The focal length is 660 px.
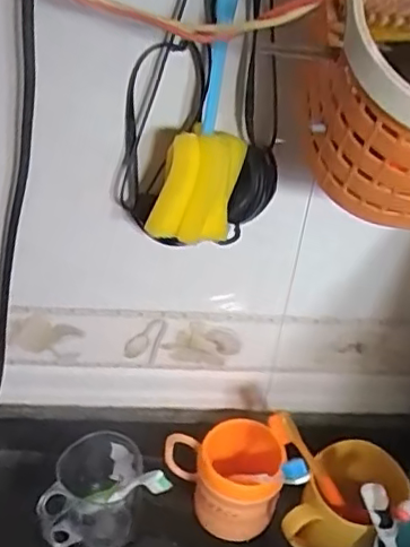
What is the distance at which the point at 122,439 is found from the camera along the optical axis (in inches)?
22.67

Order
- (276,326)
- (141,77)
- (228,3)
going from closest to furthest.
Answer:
1. (228,3)
2. (141,77)
3. (276,326)

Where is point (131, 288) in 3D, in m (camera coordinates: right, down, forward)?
(-0.058, 0.012, 0.524)

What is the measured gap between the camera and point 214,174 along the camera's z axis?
1.358 ft

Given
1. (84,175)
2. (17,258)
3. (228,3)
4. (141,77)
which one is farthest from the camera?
(17,258)

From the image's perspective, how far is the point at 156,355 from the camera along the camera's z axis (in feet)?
1.935

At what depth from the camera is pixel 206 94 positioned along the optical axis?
0.425 meters

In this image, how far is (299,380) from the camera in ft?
2.020

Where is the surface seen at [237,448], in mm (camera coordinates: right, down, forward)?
(30, 161, 600)

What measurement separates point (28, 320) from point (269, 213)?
229 mm

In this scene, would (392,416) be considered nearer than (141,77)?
No

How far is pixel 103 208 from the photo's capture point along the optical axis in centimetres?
48.5

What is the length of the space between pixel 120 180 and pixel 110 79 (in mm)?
71

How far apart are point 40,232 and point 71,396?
0.604ft

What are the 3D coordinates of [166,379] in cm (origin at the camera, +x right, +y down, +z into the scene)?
(-3.6, 9.8, 61.0)

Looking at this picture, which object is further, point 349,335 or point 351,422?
point 351,422

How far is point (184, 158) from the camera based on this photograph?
16.11 inches

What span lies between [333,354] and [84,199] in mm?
266

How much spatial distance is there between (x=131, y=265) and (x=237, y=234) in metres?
0.087

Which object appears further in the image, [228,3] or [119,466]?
[119,466]

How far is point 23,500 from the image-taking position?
59.8cm

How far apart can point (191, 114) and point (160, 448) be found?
332 mm

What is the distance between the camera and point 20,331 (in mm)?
565
